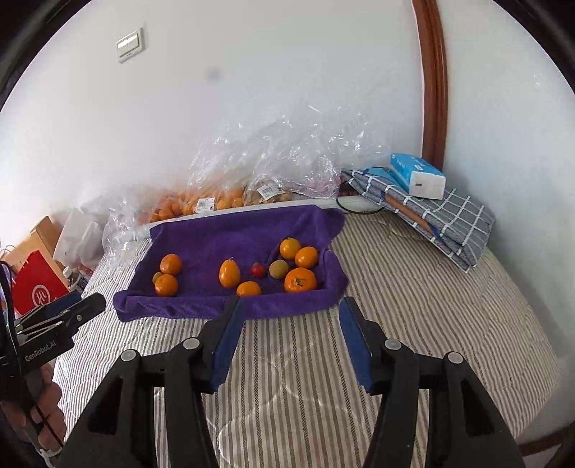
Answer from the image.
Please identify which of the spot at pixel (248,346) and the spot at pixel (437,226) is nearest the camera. the spot at pixel (248,346)
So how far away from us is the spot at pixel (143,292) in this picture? around 30.6 centimeters
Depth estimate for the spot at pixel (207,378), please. around 6.1 centimeters
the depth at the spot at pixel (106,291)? around 33.9 centimeters
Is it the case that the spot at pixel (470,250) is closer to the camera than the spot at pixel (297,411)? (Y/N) N
